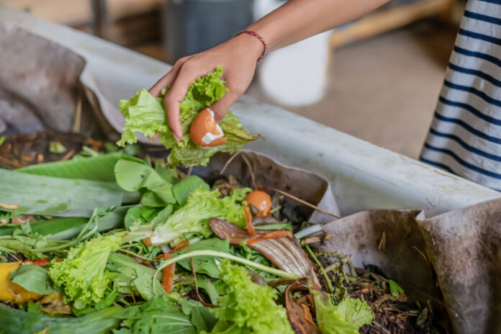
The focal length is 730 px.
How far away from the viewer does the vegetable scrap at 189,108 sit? It's roughly 1.004 m from the lens.
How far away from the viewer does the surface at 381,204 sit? It's roughly 1.080 m from the lens.
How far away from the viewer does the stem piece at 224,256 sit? It's roughly 0.990 m from the lens.
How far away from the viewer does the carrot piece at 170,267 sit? It's roughly 1.007 m from the lens.
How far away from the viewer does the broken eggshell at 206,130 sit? It's roughly 0.990 m from the lens.
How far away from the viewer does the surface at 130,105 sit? It's roughly 0.991 m from the lens.
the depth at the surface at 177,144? About 1.031 m.
